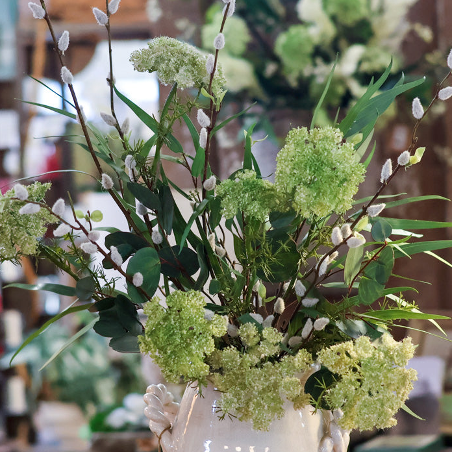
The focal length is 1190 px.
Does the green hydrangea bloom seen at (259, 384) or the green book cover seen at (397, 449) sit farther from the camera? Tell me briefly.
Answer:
The green book cover lies farther out.
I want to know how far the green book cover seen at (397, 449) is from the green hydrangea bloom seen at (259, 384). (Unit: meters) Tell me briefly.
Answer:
~1.0 meters
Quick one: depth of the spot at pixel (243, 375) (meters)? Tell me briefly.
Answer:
Around 1.5 meters.
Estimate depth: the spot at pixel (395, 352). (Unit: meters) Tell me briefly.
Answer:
I'd say 1.4 meters.
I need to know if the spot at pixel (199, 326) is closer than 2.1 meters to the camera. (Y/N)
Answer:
Y
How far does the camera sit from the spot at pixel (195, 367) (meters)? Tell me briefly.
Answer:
That's 1.4 meters.
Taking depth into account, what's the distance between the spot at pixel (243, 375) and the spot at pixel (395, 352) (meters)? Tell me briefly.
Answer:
approx 0.2 meters
